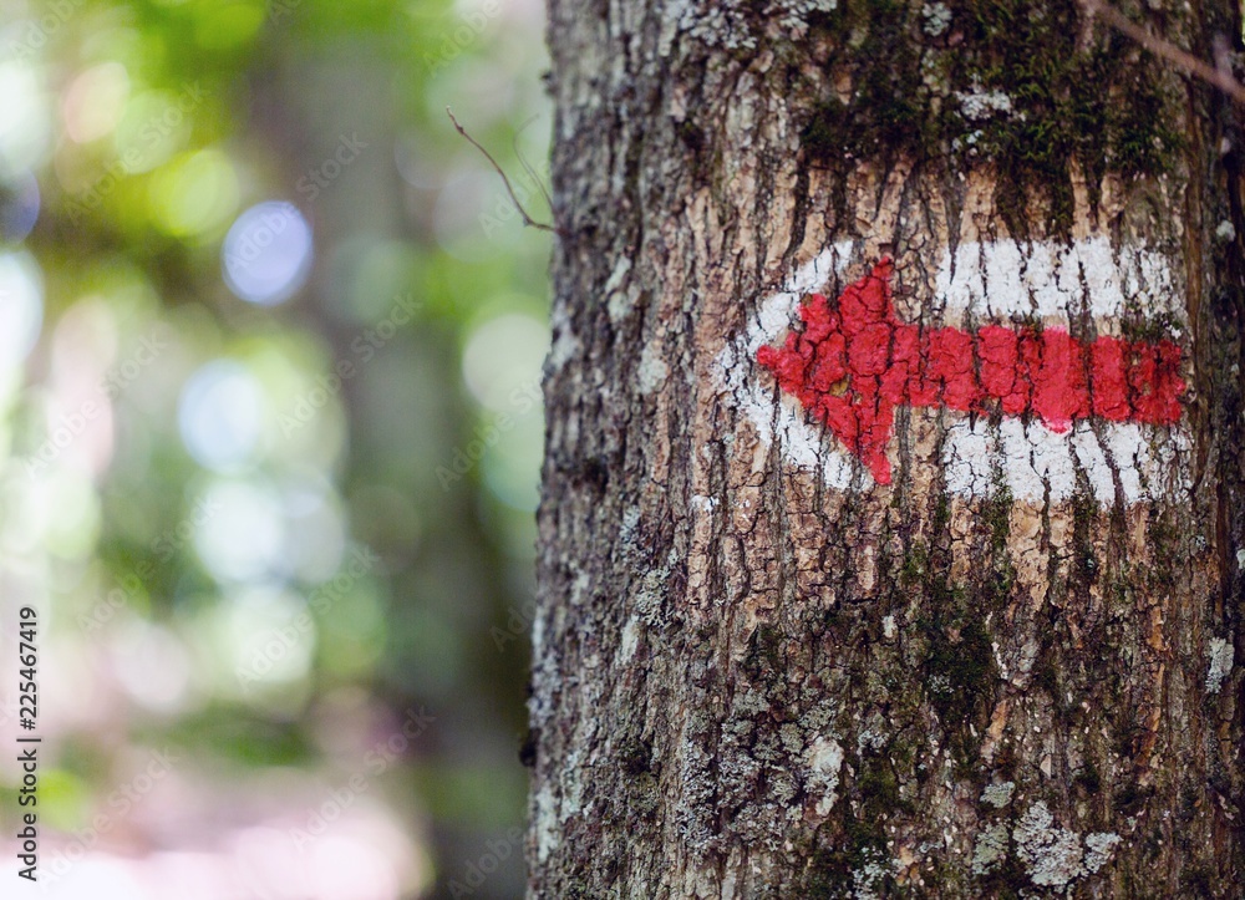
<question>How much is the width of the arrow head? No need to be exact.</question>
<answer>5 centimeters</answer>
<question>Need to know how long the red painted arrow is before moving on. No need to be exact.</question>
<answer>16 centimeters</answer>
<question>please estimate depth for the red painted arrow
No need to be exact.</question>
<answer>42 centimeters</answer>
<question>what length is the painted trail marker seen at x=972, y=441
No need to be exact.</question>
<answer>17 centimeters</answer>
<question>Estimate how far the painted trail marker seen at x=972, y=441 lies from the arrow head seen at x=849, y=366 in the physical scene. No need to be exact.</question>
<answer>5 centimeters</answer>
